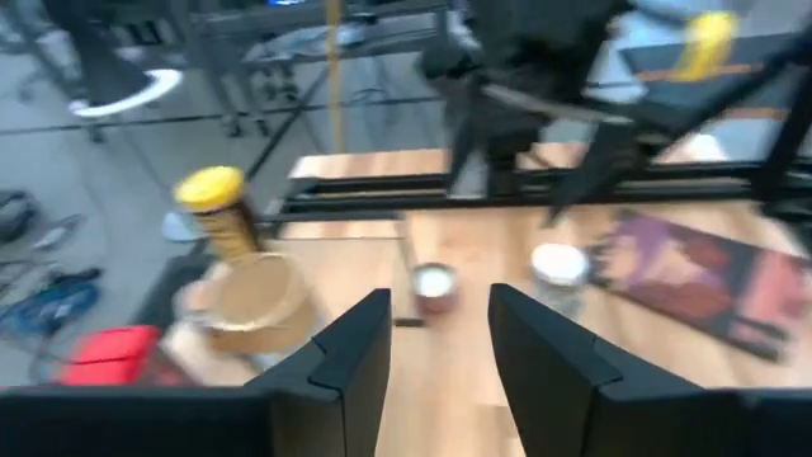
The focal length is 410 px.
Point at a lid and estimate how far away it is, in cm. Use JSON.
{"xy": [209, 189], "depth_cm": 33.2}
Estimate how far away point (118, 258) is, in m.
1.869
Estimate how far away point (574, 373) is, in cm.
6.5
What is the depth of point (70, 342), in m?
1.533
